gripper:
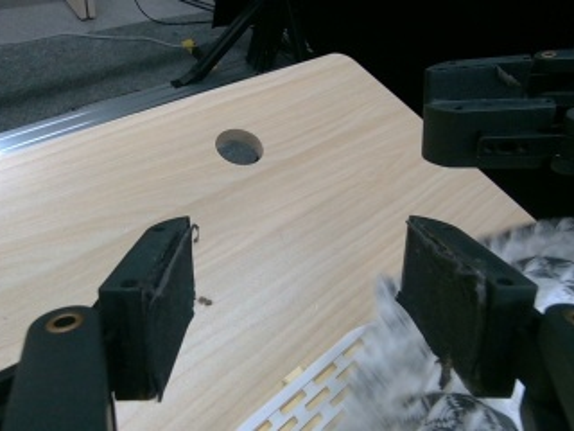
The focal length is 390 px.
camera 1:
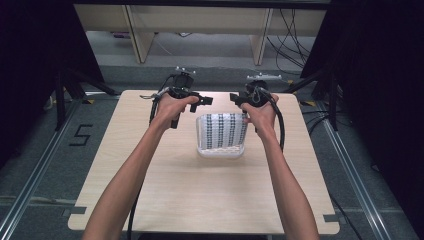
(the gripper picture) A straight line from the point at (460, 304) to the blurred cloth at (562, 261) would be 94 mm long.
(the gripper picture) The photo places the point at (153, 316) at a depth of 72 mm.
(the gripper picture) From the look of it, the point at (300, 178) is 398 mm from the camera.
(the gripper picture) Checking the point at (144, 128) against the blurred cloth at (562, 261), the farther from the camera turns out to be the point at (144, 128).
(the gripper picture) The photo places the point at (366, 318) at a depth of 330 mm.
